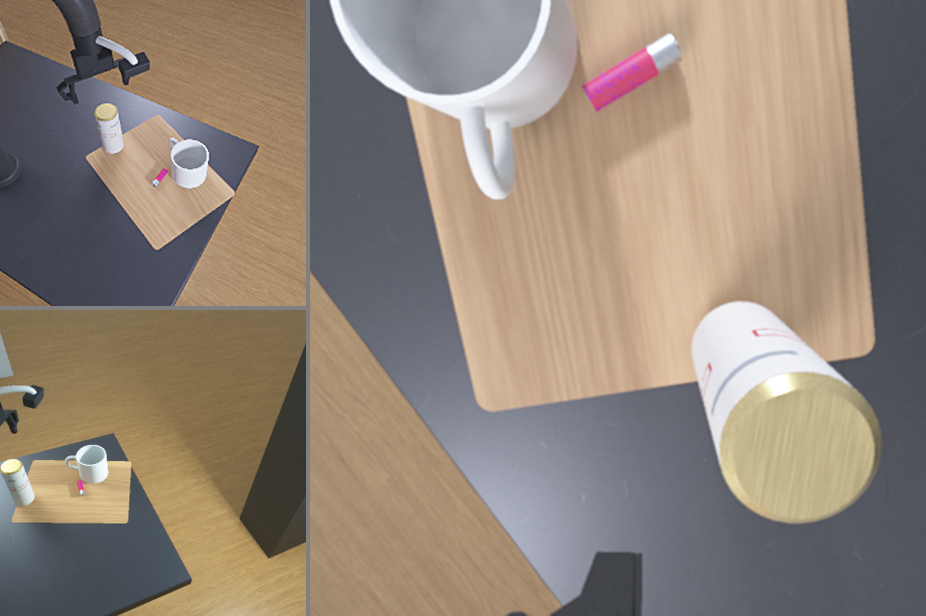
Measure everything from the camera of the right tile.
Q: How far does the mug seen at x=469, y=61 lie from the point of view of this shot? Round it.
A: Approximately 0.28 meters
Q: What's the distance between the spot at x=656, y=558 and the mug seen at x=469, y=61? Round it.
A: Approximately 0.30 meters
Q: Distance of the battery seen at x=633, y=72 from camera < 0.1 meters?
A: No
